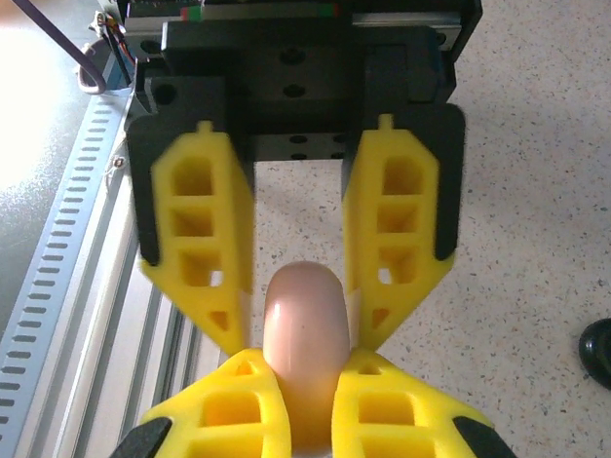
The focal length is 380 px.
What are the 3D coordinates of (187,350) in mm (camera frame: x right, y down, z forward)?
(-87, 90, 280)

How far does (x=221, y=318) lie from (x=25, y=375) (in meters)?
0.271

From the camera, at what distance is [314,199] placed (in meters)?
0.324

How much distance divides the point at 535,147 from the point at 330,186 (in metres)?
0.184

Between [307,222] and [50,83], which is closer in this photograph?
[307,222]

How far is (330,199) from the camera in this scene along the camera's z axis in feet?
1.061

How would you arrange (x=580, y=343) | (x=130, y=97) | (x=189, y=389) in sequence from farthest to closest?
(x=130, y=97) > (x=580, y=343) > (x=189, y=389)

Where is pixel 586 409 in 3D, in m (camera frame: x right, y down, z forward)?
(0.185, 0.119, 0.248)

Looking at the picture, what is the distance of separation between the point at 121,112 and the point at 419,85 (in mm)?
360

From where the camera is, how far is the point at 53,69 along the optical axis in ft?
1.348

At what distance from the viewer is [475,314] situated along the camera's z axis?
0.911ft

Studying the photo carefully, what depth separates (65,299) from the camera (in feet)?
0.984

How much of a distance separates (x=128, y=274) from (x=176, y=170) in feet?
0.804

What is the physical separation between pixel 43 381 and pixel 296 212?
0.227 m

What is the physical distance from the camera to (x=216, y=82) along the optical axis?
95 millimetres

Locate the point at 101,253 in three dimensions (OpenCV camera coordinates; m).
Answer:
(-0.169, 0.021, 0.314)

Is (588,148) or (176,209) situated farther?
(588,148)

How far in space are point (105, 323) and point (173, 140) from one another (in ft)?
0.820

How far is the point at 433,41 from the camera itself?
0.098 meters

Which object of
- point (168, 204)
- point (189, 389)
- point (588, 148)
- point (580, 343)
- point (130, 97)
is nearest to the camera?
point (189, 389)

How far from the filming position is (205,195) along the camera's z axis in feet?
0.338

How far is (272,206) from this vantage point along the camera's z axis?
0.324m

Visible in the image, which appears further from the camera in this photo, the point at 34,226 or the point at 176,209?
the point at 34,226
